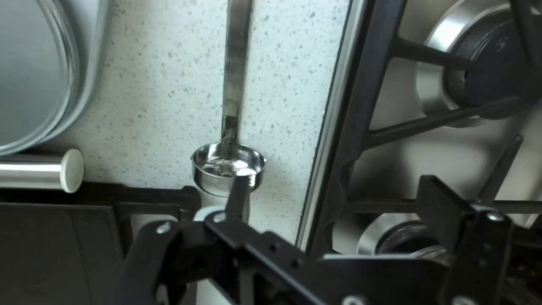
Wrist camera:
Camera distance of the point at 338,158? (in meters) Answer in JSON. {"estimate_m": 0.248}
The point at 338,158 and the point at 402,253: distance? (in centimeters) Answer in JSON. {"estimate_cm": 17.5}
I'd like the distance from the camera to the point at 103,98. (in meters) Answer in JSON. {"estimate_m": 0.234}
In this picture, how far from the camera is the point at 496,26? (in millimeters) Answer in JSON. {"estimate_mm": 251}
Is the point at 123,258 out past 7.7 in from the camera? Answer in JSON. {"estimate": true}
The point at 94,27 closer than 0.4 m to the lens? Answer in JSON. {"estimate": true}
